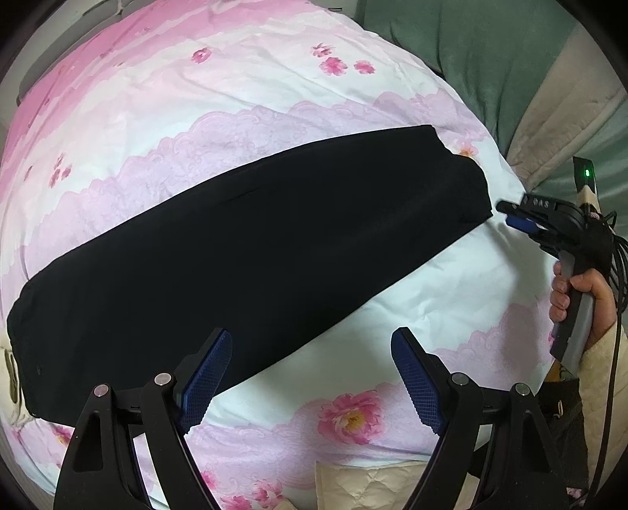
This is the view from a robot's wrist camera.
At what distance from the camera does the pink-flowered bed cover seen at (236, 79) appear?
Around 0.283 m.
Work out how far the pink-flowered bed cover seen at (236, 79) is from point (179, 137).
Approximately 0.134 m.
How much distance separates the camera from point (455, 253)?
I'd say 0.258 m.
